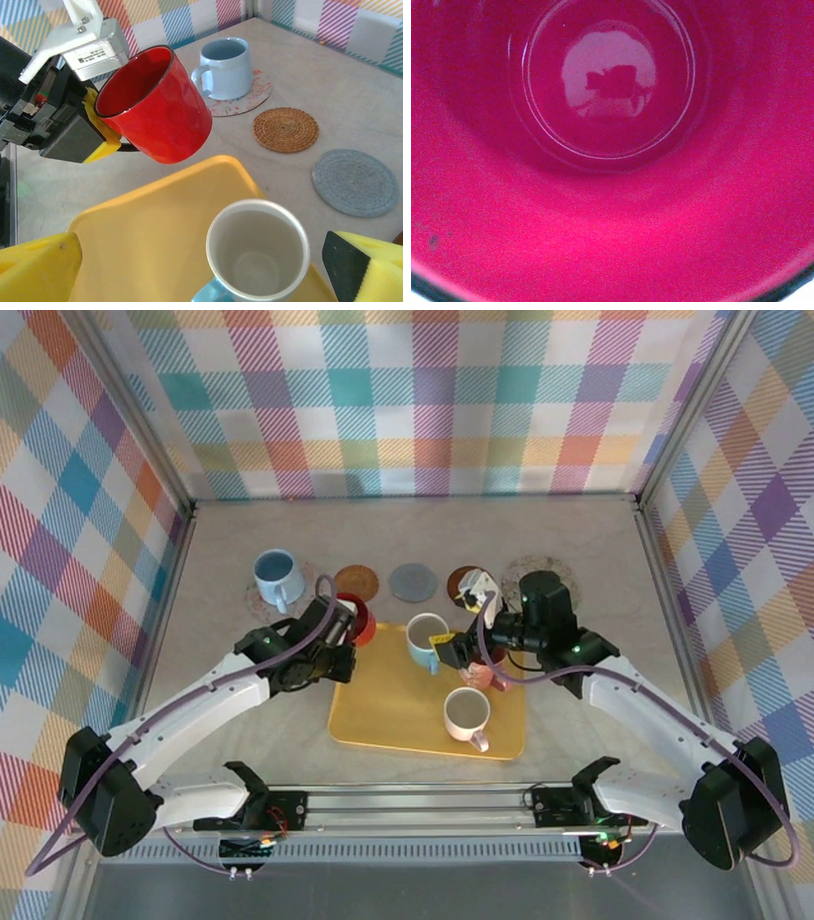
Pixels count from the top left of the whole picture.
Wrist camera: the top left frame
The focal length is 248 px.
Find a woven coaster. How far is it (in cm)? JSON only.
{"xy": [286, 129], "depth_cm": 41.5}
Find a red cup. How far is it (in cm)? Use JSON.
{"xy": [155, 104], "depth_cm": 19.4}
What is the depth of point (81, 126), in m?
0.205
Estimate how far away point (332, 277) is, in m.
0.088
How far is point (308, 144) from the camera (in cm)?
38.8
